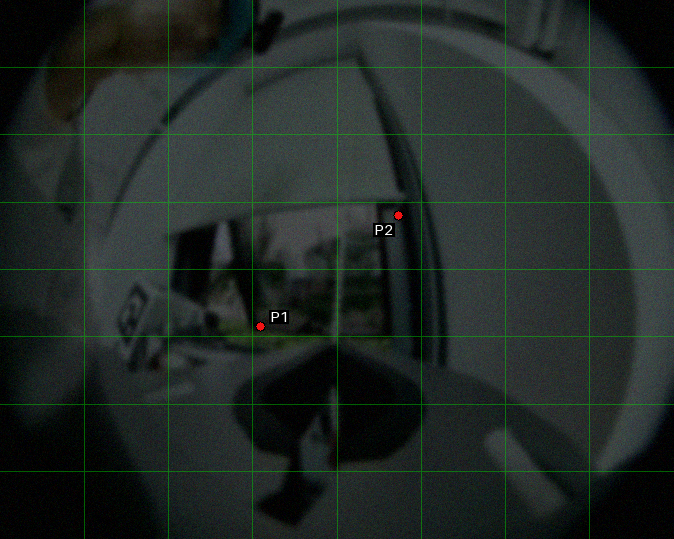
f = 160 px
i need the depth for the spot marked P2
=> 0.299 m
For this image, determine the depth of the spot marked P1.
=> 0.685 m
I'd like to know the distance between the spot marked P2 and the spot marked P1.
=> 0.734 m
